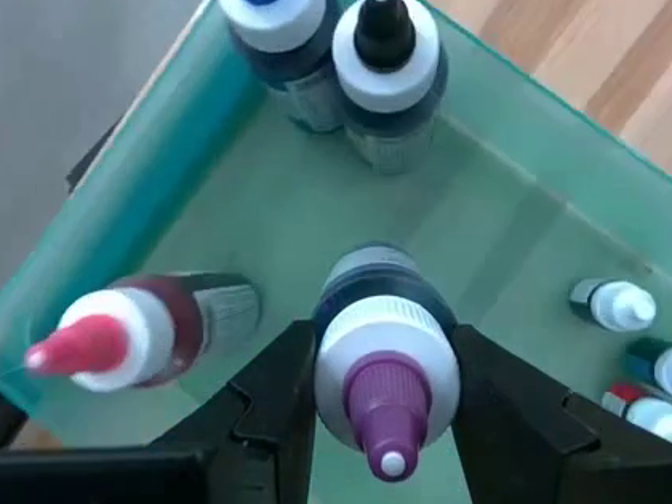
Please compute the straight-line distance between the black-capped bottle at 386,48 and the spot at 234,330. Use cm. They're about 11.8 cm apart.
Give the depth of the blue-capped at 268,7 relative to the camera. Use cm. Maybe 13.7 cm.
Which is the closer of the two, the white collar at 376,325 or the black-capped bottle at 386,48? The white collar is the nearer one.
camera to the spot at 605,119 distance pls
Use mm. Depth: 215 mm.
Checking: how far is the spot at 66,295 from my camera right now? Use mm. Around 207 mm.
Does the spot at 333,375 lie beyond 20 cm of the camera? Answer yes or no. no
